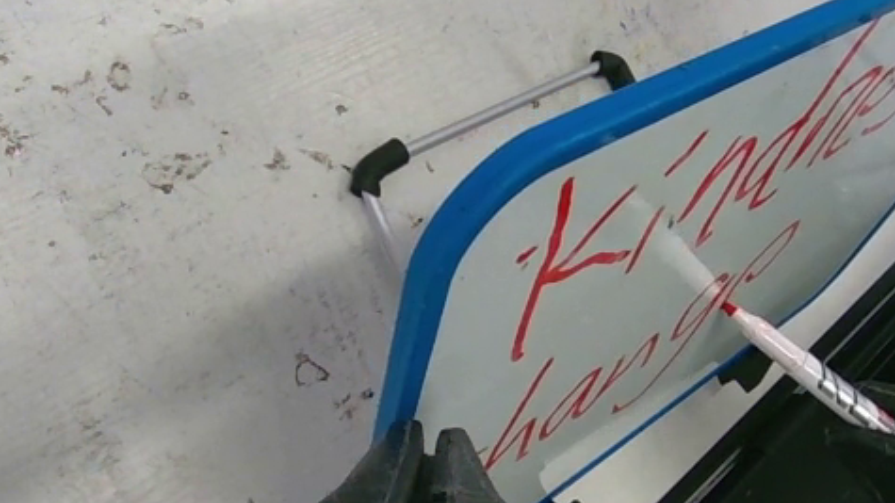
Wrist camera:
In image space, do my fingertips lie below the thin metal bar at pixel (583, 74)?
yes
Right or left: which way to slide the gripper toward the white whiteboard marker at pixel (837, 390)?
right
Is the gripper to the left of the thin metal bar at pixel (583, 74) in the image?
yes
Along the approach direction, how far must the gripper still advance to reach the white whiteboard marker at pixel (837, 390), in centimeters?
8.8 centimeters
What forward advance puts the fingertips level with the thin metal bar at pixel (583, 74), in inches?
9.5 inches
